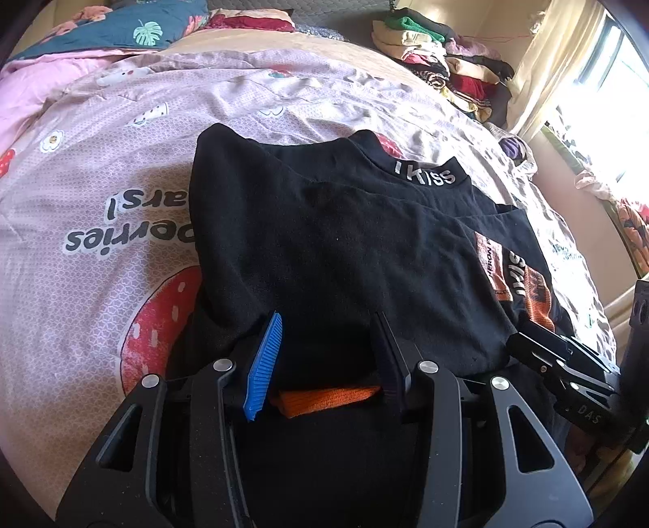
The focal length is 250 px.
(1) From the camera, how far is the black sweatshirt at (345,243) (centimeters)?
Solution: 14.2
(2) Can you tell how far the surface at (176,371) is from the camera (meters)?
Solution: 0.095
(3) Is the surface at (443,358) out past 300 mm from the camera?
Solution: no
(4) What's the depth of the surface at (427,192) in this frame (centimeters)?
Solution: 22.3
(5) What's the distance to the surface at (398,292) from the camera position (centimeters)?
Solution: 13.4
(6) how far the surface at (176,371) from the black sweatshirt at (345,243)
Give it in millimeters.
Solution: 113
